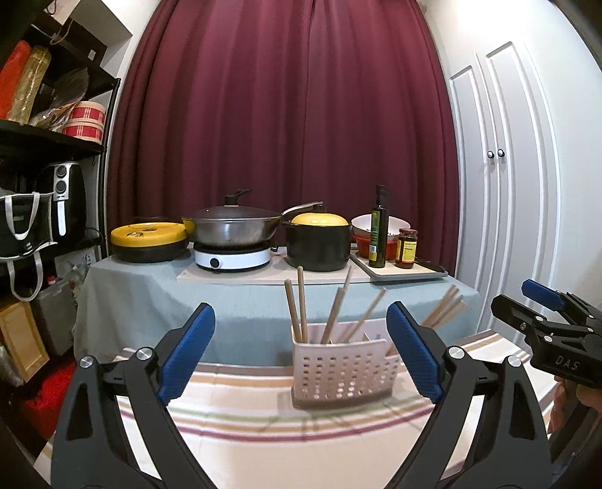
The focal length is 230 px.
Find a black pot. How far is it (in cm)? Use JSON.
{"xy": [316, 248], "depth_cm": 69.9}
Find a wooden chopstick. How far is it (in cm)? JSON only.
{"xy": [291, 302], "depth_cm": 27.3}
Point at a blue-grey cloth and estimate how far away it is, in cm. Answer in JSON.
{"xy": [128, 302], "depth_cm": 50.7}
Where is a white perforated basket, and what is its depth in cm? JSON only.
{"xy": [354, 372], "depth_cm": 31.1}
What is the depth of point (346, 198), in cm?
105.7
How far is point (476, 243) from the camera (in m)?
0.911
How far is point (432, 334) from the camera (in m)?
0.085
